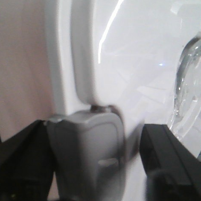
The bin at <14, 63> and point <14, 144> sit about 4.1cm from each other.
In this photo, of point <79, 22> and point <117, 122>, the one closer to the camera is point <79, 22>.
The camera is separated from the bin at <14, 63> by 10.3cm.
